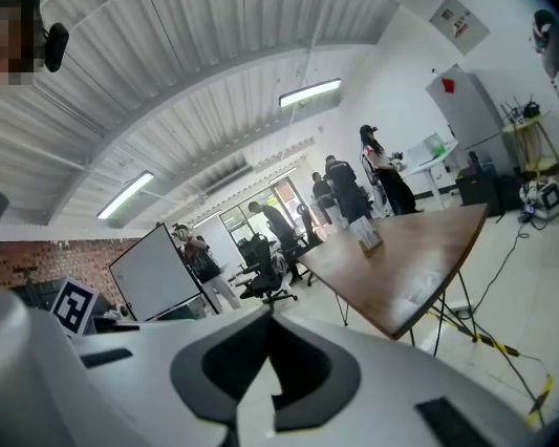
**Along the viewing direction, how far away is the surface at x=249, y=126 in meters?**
2.76 metres

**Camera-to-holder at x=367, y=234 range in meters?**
0.69 metres

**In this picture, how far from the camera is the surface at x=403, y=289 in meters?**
0.35 metres

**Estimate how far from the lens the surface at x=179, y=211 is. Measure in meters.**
4.01 metres

